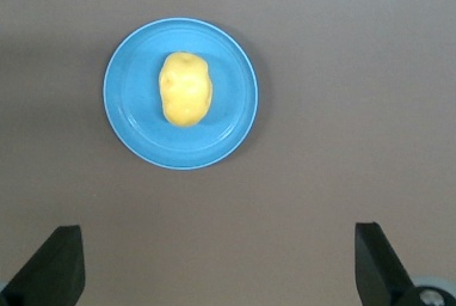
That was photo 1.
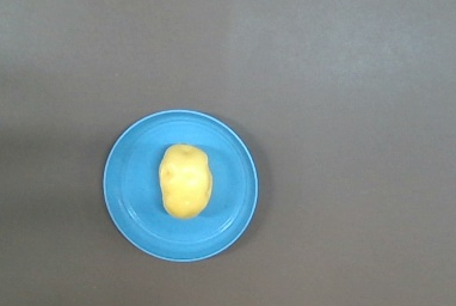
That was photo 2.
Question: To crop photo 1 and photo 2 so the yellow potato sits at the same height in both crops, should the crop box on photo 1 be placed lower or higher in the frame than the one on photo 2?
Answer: higher

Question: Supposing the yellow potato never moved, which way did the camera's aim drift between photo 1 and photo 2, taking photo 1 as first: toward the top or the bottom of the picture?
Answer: the top

